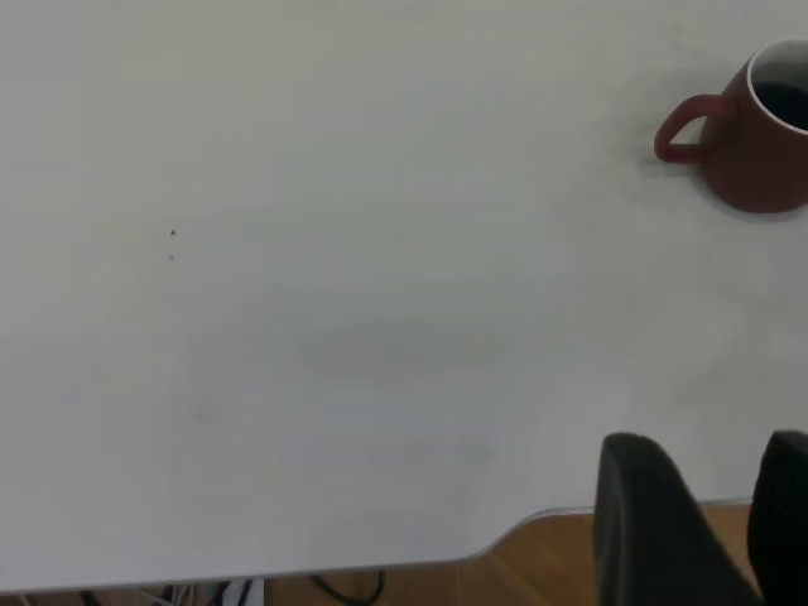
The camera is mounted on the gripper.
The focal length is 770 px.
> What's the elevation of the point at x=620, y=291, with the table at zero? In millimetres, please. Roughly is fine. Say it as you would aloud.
zero millimetres
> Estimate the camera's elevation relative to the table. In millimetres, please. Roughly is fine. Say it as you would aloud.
four hundred sixty-nine millimetres
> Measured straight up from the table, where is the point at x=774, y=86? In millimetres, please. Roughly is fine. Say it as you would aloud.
fifty-four millimetres
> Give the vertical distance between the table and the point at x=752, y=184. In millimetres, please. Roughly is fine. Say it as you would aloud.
twenty-nine millimetres
